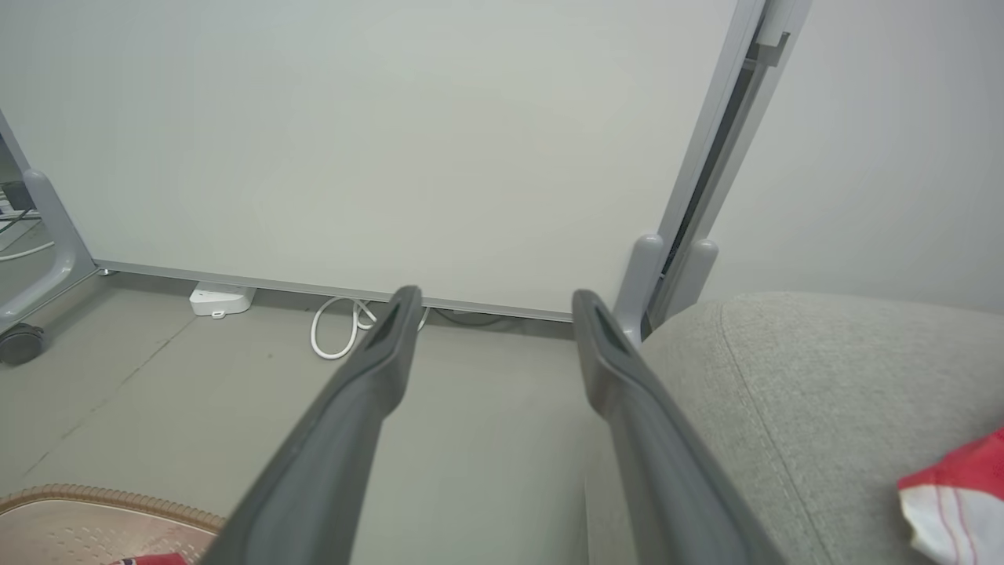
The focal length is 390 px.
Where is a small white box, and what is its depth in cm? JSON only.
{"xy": [217, 299], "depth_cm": 67.0}
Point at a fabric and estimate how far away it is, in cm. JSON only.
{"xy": [831, 389], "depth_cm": 19.3}
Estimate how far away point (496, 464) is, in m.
0.504
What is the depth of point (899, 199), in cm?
49.0
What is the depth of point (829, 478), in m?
0.160
